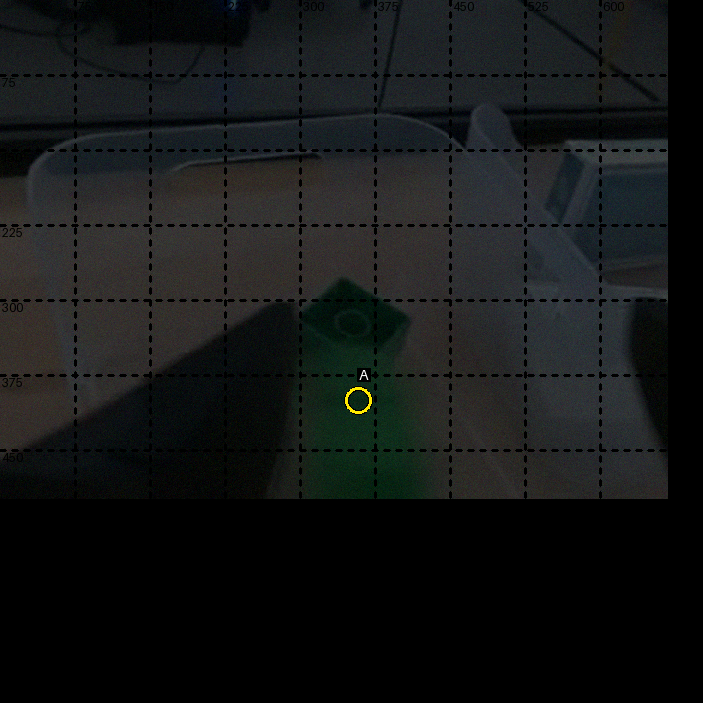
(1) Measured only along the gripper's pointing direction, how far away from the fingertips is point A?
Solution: 60 mm
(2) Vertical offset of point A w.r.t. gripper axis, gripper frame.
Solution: 61 mm down
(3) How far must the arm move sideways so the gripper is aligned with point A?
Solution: 22 mm to the left
